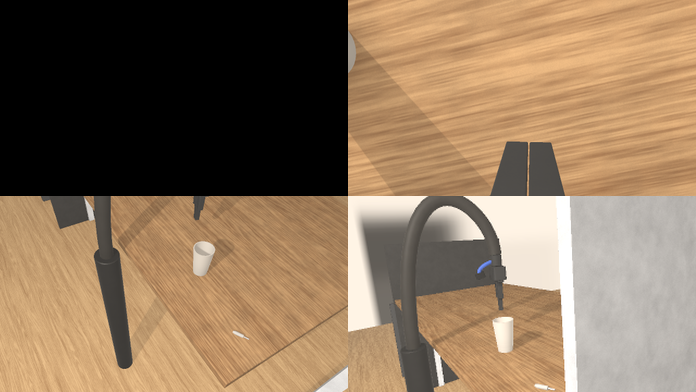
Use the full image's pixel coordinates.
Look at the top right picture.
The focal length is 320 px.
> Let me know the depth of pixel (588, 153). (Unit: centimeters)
Maybe 25.2 centimeters.
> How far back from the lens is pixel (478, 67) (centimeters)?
Roughly 23.8 centimeters from the viewpoint.
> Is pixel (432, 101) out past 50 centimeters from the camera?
No
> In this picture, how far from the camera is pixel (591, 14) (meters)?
Pixel (591, 14) sits about 0.223 meters away.
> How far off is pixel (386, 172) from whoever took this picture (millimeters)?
Approximately 266 millimeters.
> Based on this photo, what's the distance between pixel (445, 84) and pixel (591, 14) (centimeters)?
About 11.8 centimeters.
